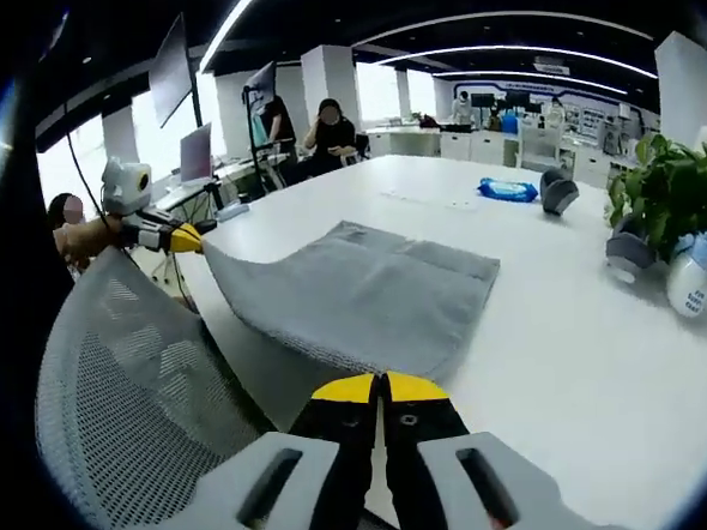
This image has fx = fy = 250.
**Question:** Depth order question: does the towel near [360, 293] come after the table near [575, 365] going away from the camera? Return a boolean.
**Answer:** True

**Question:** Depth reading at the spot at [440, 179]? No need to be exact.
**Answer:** ~806 millimeters

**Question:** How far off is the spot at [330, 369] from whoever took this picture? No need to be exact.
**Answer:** ~261 millimeters

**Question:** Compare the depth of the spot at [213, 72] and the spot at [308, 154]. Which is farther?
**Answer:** The spot at [213, 72]

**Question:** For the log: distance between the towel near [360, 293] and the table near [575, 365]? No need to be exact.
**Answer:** ~290 millimeters

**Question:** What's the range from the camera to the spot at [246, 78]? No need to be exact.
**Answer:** ~3663 millimeters

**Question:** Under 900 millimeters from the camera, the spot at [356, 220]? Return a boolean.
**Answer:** True

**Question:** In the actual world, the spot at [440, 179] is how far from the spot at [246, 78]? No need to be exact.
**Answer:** ~5045 millimeters

